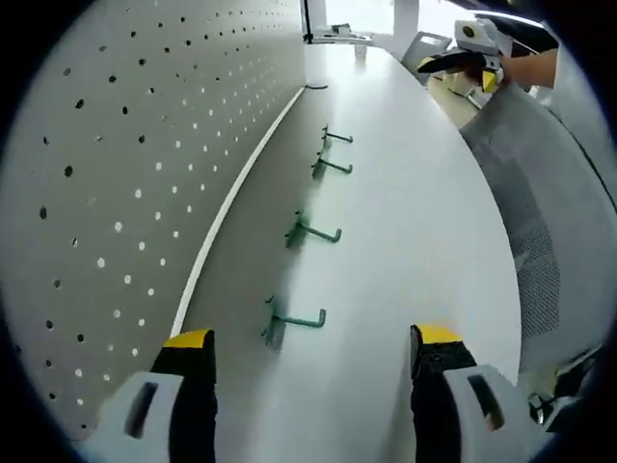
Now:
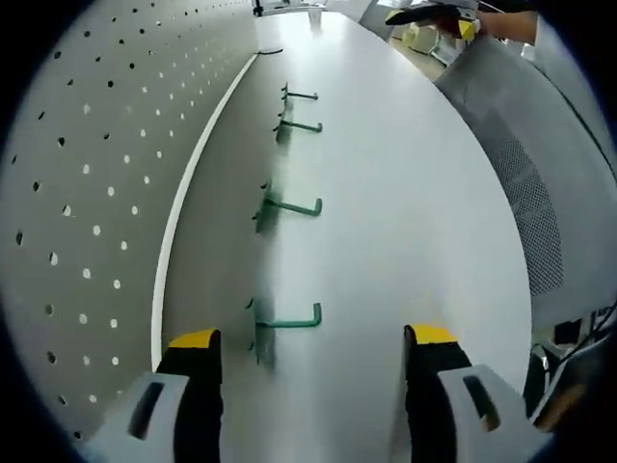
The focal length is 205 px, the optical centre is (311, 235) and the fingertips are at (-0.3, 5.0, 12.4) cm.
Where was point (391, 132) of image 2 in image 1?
[411, 178]
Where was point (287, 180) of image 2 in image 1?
[316, 210]
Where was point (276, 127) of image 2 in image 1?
[314, 164]
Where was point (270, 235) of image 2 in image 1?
[296, 252]
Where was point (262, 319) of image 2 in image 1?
[277, 313]
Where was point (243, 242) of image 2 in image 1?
[273, 253]
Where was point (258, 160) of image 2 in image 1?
[295, 190]
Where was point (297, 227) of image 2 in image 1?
[318, 248]
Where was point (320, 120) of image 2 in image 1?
[352, 162]
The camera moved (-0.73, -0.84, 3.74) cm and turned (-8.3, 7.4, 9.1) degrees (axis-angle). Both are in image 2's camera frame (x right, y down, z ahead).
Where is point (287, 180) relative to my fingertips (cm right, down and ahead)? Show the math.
In image 1: (316, 210)
Lens distortion: small
Without the rotation = (316, 210) rotated by (8.3, -7.4, -9.1) degrees = (283, 181)
Shift in x = 283 - 287 = -4 px, too small to triangulate
Depth ≈ 16.3 cm
Right of the camera = (x - centre x) * depth / focal length = (287 - 311) * 16.3 / 205 = -1.9 cm
Down from the camera = (y - centre y) * depth / focal length = (180 - 235) * 16.3 / 205 = -4.4 cm
Offset = (right, down, depth) - fingertips = (-1.9, -4.4, 16.3) - (-0.3, 5.0, 12.4) = (-1.6, -9.4, 3.9) cm
Between the fingers? no
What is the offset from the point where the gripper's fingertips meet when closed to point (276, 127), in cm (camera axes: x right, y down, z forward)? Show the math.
In image 1: (314, 164)
Lens distortion: too large to triangulate
Depth ≈ 17.8 cm
Right of the camera ≈ -3.4 cm
Down from the camera ≈ -10.6 cm
Offset = (right, down, depth) - fingertips = (-3.4, -10.6, 17.8) - (-0.3, 5.0, 12.4) = (-3.1, -15.6, 5.4) cm
Between the fingers? no
